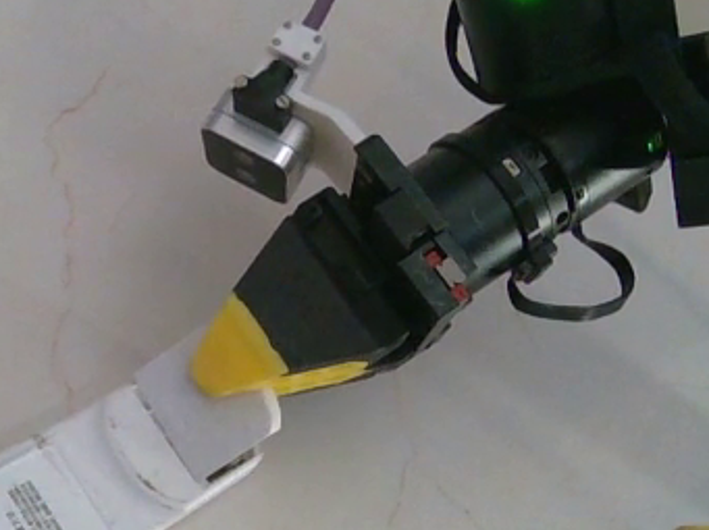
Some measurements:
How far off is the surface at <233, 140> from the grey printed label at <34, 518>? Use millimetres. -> Approx. 160 millimetres.
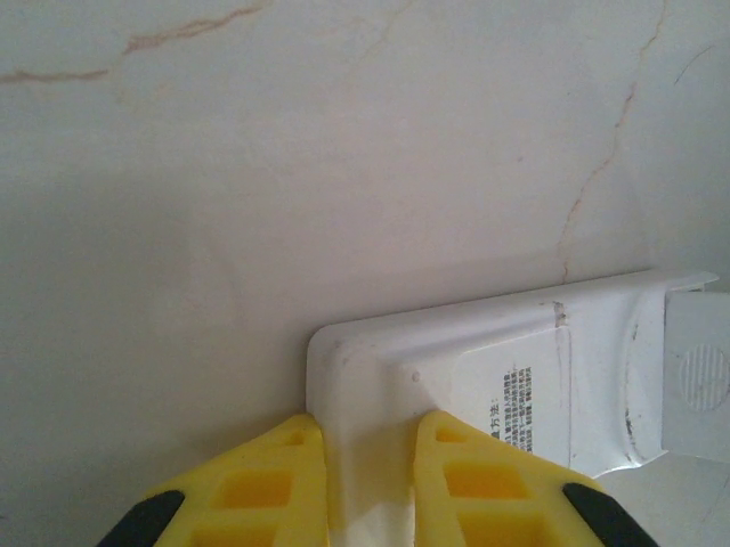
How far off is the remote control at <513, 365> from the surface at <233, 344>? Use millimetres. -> Approx. 62 millimetres.
